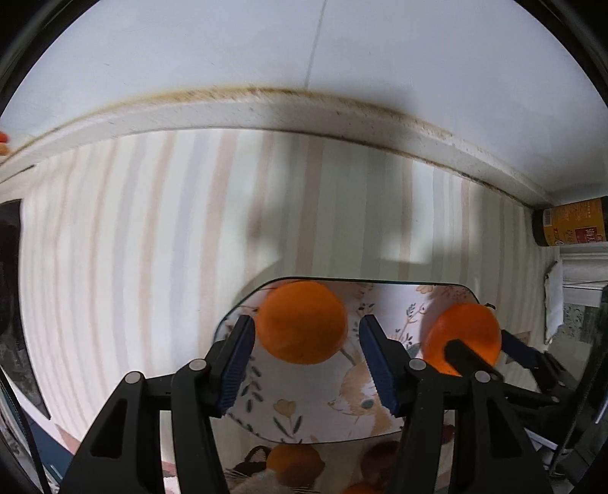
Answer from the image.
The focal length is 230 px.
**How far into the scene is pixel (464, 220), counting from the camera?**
21.8 centimeters

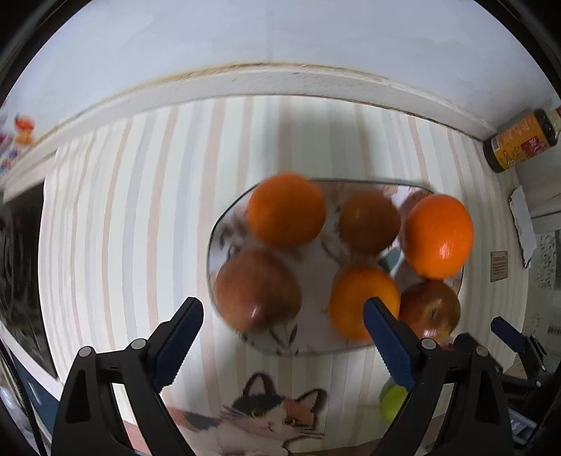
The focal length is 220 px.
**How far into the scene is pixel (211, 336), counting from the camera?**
19.7 centimeters

